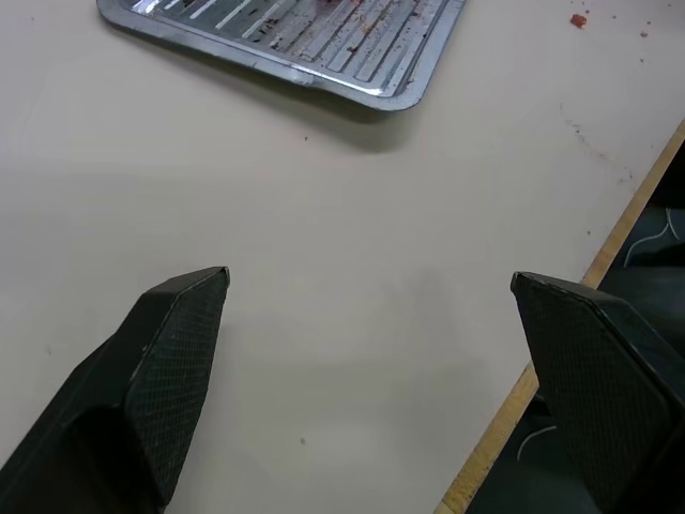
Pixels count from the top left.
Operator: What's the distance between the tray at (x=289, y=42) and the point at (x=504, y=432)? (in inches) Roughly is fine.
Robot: 6 in
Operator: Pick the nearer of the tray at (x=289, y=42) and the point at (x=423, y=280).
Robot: the point at (x=423, y=280)
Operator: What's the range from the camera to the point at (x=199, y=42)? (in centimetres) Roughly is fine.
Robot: 16 cm
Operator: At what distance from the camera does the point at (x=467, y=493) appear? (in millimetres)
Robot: 108 mm
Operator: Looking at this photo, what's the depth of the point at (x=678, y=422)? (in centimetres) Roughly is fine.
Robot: 5 cm
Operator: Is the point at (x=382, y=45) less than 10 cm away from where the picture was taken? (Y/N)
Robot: N
